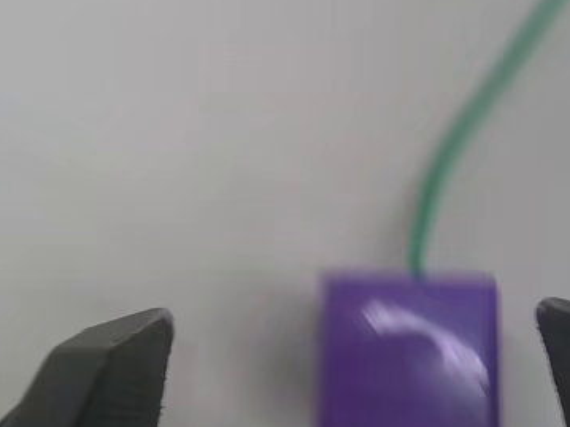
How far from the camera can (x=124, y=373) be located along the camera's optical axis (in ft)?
0.254

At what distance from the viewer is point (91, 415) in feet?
0.219

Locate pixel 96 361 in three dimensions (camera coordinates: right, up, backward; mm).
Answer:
(-22, -17, -73)

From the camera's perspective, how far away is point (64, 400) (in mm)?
67

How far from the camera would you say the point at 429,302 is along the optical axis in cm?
9.9

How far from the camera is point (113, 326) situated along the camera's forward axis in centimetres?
9.1

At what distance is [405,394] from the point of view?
3.80 inches

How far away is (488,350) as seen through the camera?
0.096m

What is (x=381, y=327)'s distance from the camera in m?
0.099

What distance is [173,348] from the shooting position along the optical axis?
0.116m
